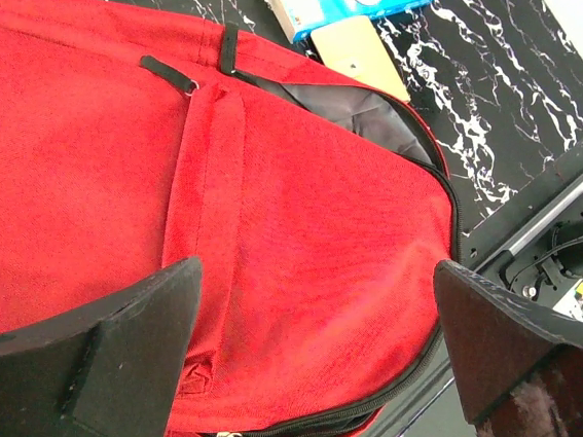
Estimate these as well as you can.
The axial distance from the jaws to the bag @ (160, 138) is 0.157 meters.
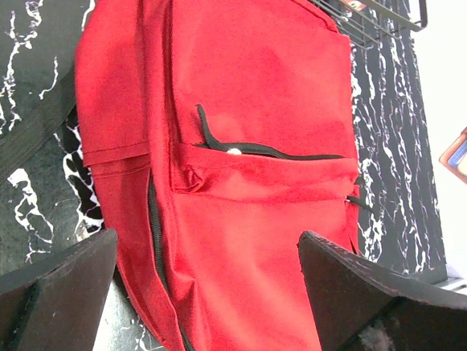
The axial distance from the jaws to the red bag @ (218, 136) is 0.115 meters.
